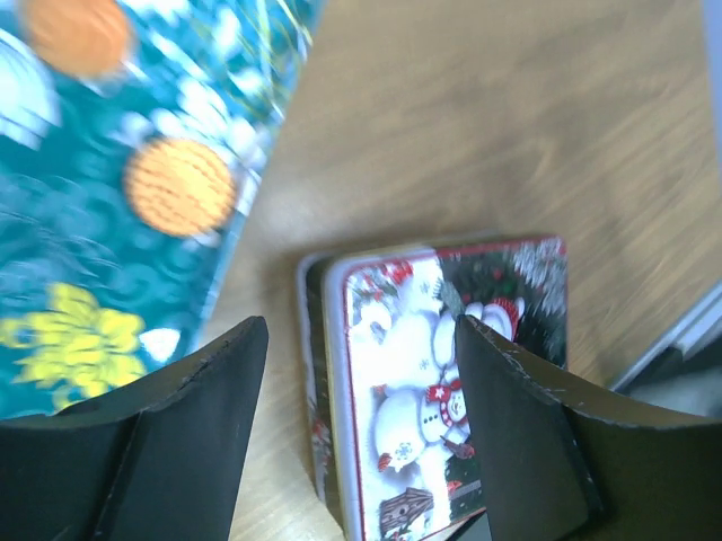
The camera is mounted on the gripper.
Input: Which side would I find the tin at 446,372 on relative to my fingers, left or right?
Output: right
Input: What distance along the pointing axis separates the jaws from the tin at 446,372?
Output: 3.0 centimeters
